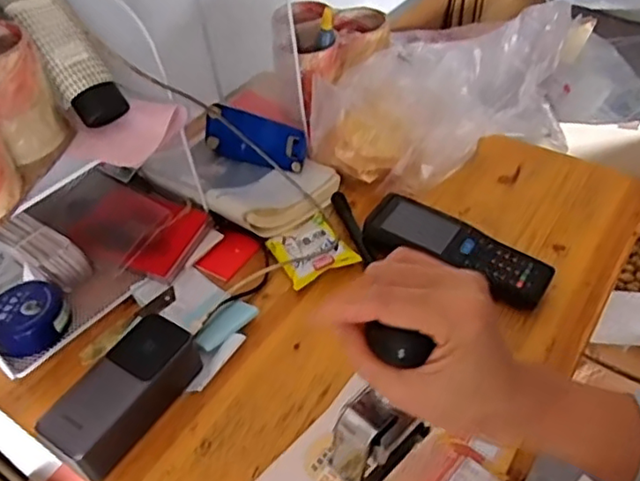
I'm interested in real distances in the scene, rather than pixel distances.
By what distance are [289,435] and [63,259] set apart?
28.0 cm

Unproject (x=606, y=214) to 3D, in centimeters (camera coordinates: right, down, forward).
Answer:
(29.4, -2.6, 62.4)

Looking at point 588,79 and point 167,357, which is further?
point 588,79

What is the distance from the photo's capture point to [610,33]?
1785mm

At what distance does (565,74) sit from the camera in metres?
1.16

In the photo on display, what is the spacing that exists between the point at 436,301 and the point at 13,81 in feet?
1.20

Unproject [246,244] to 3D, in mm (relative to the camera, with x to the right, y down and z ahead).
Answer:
(-74, 4, 618)

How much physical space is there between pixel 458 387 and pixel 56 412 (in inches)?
12.51

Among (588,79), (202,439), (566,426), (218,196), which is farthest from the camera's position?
(588,79)

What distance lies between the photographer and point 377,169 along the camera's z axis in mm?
652

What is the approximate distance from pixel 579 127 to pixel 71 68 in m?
0.77

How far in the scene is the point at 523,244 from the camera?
61.1cm

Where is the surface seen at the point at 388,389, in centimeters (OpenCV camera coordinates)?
(3.5, 7.6, 30.9)

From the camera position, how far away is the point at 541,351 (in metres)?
0.52

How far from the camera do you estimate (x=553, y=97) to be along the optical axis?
1.18 m

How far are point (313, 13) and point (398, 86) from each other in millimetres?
212

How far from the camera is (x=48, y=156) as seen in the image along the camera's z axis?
0.51 metres

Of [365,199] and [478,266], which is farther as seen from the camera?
[365,199]

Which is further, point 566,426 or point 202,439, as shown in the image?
point 202,439

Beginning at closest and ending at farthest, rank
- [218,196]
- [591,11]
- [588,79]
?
[218,196] → [588,79] → [591,11]

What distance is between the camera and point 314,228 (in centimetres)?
62.8

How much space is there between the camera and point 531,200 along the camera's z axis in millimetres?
651

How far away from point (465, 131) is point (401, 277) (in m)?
0.41
